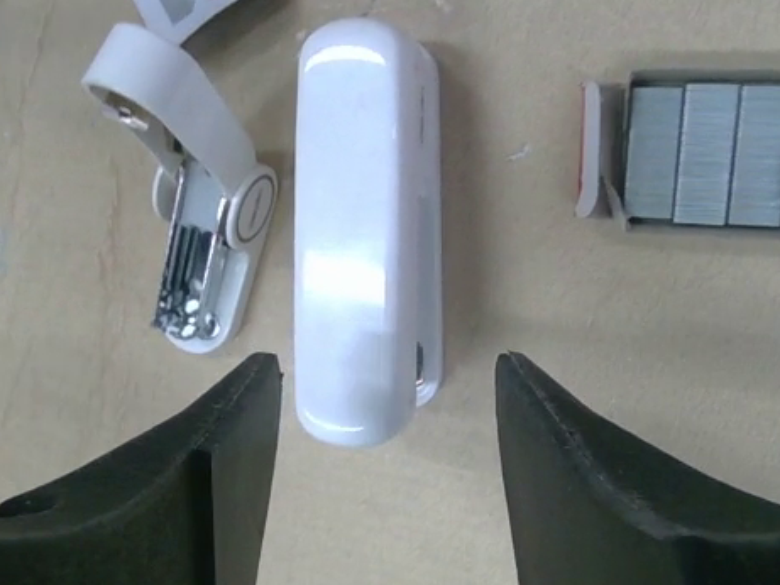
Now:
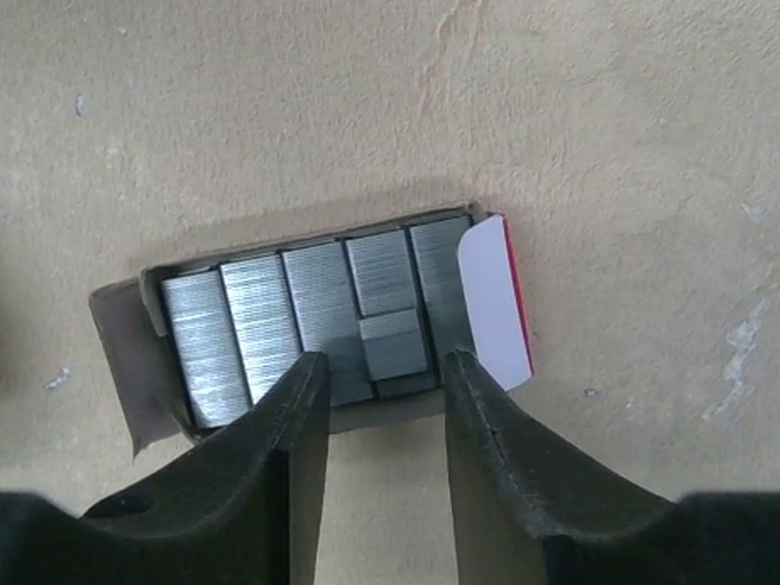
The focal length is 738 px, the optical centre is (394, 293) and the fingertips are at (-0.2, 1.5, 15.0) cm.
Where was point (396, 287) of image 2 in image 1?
out of view
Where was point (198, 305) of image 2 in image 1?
[657, 116]
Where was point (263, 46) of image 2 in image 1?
out of view
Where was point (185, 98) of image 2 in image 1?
out of view
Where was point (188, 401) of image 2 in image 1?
[622, 192]
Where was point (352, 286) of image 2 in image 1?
out of view
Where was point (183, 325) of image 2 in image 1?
[638, 130]
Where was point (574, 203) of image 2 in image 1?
out of view
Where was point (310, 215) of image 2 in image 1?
[772, 58]
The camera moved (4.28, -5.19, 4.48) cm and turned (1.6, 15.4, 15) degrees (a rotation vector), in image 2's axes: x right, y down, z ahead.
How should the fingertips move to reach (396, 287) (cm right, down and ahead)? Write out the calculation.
Same point in image 1: out of view, so can't triangulate
Depth by eye ≈ 15.2 cm
Right of the camera = (x − centre x) × depth / focal length = (396 − 394) × 15.2 / 738 = 0.0 cm
Down from the camera = (y − centre y) × depth / focal length = (287 − 293) × 15.2 / 738 = -0.1 cm
From the fingertips = (right, down, depth) − fingertips = (0.0, -0.1, 15.2) − (-0.2, 1.5, 15.0) = (0.2, -1.6, 0.2) cm
Is that point where the fingertips would close? maybe
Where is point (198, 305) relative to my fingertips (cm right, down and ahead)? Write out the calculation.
Same point in image 1: (657, 116)
Lens distortion: small
Corrected for the turn = (657, 116) rotated by (-1.6, -15.4, -15) degrees = (401, 112)
Disparity in x = 401 − 198 = 203 px
Pixels from centre = 401 − 394 = 7 px
Depth = (focal length × move right − pixels from centre × move ahead) / disparity = (738 × 4.28 − 7 × 4.48) / 203 = (3158.64 − 31.36) / 203 = 3127.28 / 203 = 15.4 cm
Right of the camera = (x − centre x) × depth / focal length = (198 − 394) × 15.4 / 738 = -4.1 cm
Down from the camera = (y − centre y) × depth / focal length = (305 − 293) × 15.4 / 738 = 0.3 cm
From the fingertips = (right, down, depth) − fingertips = (-4.1, 0.3, 15.4) − (-0.2, 1.5, 15.0) = (-3.9, -1.2, 0.4) cm
Is that point where the fingertips would close? maybe
